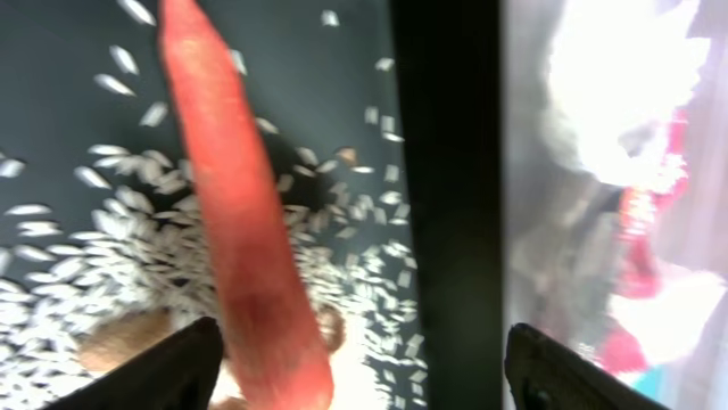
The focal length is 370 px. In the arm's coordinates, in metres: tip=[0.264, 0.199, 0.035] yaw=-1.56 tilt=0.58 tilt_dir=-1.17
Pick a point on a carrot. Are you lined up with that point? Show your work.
Carrot: at (274, 342)
Where the gripper would land: (299, 275)
Error right in the image: about -0.017 m
Error up in the image: about -0.008 m
Image right, in the arm's axes = (cos(yaw), sin(yaw)) = (cos(-1.56), sin(-1.56)) = (0.011, -1.000)
Image up, in the arm's axes = (-sin(yaw), cos(yaw)) = (1.000, 0.011)
Move = error right * image right + error up * image up = -0.017 * (0.011, -1.000) + (-0.008) * (1.000, 0.011) = (-0.008, 0.017) m
New position = tip + move = (0.264, 0.199) + (-0.008, 0.017) = (0.256, 0.216) m
Length of the move = sqrt((-0.008)^2 + 0.017^2) = 0.019 m
Lined up (within 0.02 m)? 0.019 < 0.02, so yes
